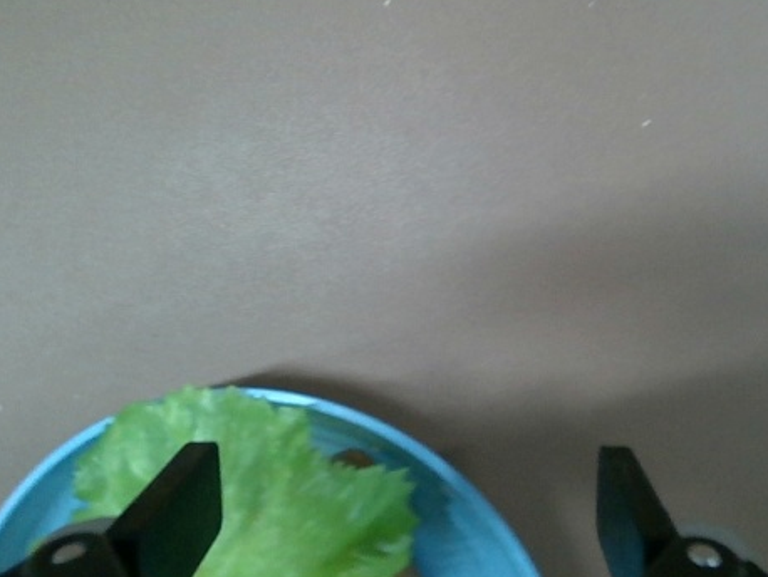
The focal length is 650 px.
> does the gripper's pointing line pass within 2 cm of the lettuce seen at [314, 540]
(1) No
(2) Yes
(1) No
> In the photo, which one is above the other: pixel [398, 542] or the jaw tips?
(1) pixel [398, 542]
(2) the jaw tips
(2) the jaw tips
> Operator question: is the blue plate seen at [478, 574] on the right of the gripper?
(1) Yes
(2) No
(1) Yes
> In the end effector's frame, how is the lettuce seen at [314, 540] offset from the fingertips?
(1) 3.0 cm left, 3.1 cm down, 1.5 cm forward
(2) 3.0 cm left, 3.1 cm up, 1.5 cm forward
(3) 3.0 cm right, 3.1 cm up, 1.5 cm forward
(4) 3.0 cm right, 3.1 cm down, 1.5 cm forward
(1) 3.0 cm left, 3.1 cm down, 1.5 cm forward
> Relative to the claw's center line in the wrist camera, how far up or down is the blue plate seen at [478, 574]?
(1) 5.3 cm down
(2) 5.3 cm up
(1) 5.3 cm down
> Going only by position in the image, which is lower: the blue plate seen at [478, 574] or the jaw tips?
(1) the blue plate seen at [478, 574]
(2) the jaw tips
(1) the blue plate seen at [478, 574]
